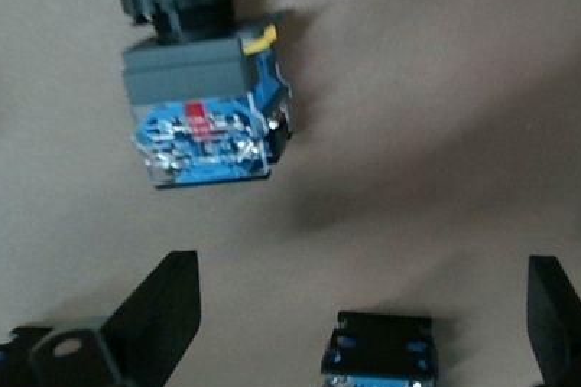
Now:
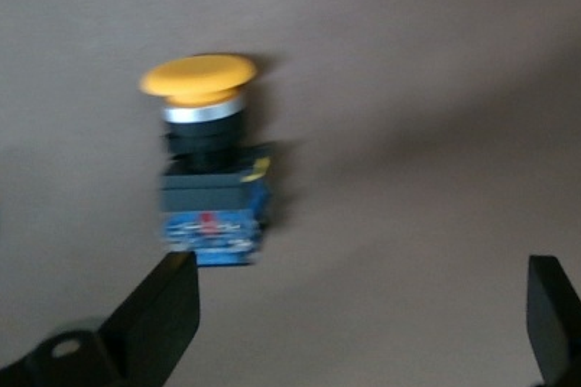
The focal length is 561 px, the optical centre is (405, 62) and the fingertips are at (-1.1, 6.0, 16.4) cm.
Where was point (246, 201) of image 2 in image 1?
[246, 84]
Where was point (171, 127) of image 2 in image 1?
out of view
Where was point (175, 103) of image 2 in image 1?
out of view
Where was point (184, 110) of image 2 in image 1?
out of view
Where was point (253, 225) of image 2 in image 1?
[261, 121]
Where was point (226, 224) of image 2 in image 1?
[223, 120]
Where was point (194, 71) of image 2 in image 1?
out of view
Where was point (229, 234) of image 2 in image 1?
[228, 134]
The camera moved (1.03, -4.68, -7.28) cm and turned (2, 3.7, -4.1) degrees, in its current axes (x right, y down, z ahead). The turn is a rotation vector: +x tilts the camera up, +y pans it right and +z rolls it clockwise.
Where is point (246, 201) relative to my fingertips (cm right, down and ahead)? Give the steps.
In image 1: (246, 84)
Lens distortion: small
With the camera's turn undone = (246, 84) rotated by (-2, -3.7, 4.1) degrees = (204, 91)
Disparity in y = 91 - 201 = -110 px
Pixels from centre = 91 - 62 = 29 px
Depth = (focal length * move down - pixels from centre * move ahead) / disparity = (561 * (-4.68) - 29 * (-7.28)) / (-110) = (-2625.48 - (-211.12)) / (-110) = -2414.36 / (-110) = 21.9 cm
Right of the camera = (x - centre x) * depth / focal length = (246 - 405) * 21.9 / 561 = -6.2 cm
Down from the camera = (y - centre y) * depth / focal length = (201 - 62) * 21.9 / 561 = 5.4 cm
Offset = (right, down, depth) - fingertips = (-6.2, 5.4, 21.9) - (-1.1, 6.0, 16.4) = (-5.1, -0.6, 5.5) cm
Between the fingers? no
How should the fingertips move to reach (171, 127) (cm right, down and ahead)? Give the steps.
In image 1: out of view, so can't triangulate
Estimated depth: about 20.8 cm
Right of the camera = (x - centre x) * depth / focal length = (171 - 405) * 20.8 / 561 = -8.7 cm
Down from the camera = (y - centre y) * depth / focal length = (127 - 62) * 20.8 / 561 = 2.4 cm
Offset = (right, down, depth) - fingertips = (-8.7, 2.4, 20.8) - (-1.1, 6.0, 16.4) = (-7.6, -3.6, 4.4) cm
Between the fingers? no
